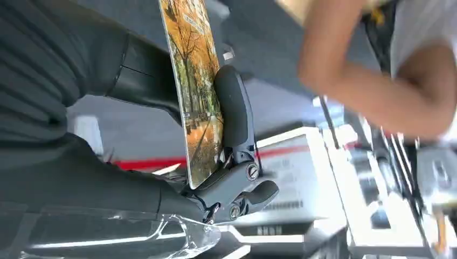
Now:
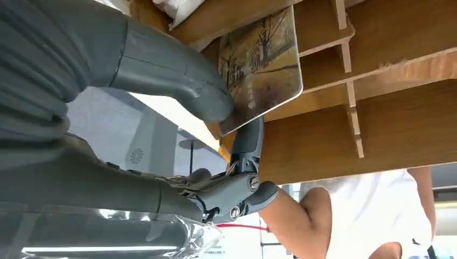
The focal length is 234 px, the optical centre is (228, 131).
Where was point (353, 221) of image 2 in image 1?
out of view
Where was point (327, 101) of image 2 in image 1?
out of view
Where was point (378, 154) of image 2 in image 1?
out of view
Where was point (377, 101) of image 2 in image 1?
out of view
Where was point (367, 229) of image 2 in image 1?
out of view
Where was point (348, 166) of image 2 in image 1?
out of view
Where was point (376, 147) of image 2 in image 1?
out of view
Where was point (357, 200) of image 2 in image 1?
out of view
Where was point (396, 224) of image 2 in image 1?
out of view
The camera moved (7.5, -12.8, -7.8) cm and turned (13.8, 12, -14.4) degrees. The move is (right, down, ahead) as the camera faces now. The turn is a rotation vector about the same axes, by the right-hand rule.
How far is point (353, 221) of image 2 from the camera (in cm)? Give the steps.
Same point in image 1: out of view, so can't triangulate
Depth by eye ≈ 64.4 cm
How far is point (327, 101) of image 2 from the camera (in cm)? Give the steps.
Same point in image 1: out of view, so can't triangulate
Depth by eye ≈ 20.1 cm
